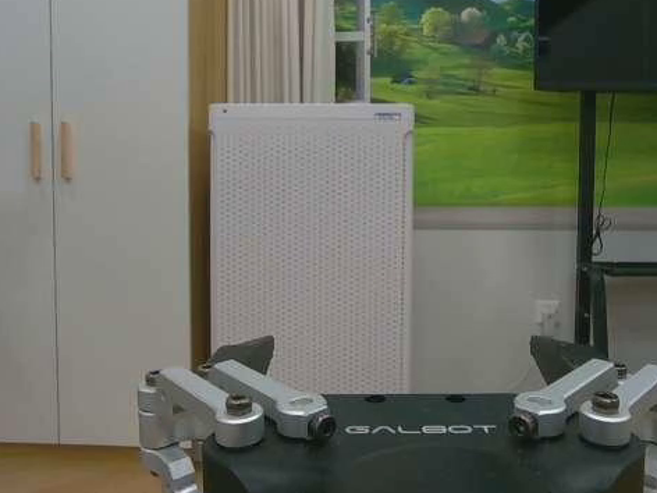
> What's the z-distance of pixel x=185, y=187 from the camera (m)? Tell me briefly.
The camera sees pixel x=185, y=187 at a depth of 1.57 m.
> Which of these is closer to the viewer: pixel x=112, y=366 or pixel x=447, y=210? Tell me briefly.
The nearer to the camera, of pixel x=112, y=366 and pixel x=447, y=210, is pixel x=112, y=366.
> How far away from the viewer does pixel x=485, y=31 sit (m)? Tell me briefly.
Looking through the camera, pixel x=485, y=31 is about 1.88 m away.
